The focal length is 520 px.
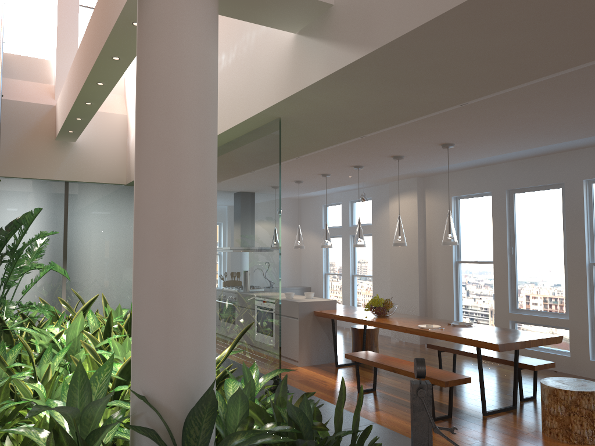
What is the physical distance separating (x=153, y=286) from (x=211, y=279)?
0.74ft

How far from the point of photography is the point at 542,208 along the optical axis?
6684 millimetres

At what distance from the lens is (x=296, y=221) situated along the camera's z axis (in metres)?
11.7

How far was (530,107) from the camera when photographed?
3777 millimetres

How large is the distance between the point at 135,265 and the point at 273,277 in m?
1.20

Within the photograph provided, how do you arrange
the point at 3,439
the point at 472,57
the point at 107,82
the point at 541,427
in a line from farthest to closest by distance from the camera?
1. the point at 541,427
2. the point at 107,82
3. the point at 3,439
4. the point at 472,57

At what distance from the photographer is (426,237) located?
8.37 meters

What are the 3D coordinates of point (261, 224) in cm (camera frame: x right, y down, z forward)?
(-23, 1, 324)

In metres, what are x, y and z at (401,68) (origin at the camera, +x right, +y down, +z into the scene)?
(0.46, -0.68, 2.26)

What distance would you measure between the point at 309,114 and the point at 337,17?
777mm

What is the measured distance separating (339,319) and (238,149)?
11.0ft

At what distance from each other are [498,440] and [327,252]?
7159mm

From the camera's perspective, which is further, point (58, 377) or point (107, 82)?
point (107, 82)

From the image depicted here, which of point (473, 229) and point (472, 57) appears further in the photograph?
point (473, 229)

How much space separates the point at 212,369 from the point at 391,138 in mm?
3319

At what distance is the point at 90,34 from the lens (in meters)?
3.56

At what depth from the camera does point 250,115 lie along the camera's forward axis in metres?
3.07

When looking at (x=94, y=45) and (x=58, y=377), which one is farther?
(x=94, y=45)

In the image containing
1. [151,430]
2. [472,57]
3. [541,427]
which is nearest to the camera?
[151,430]

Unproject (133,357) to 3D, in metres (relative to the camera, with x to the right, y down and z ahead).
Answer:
(-0.63, 0.51, 1.96)

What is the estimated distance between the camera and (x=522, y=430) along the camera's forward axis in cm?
423

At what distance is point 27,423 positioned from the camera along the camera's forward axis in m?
2.78

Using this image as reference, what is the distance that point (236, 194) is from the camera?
3581 mm
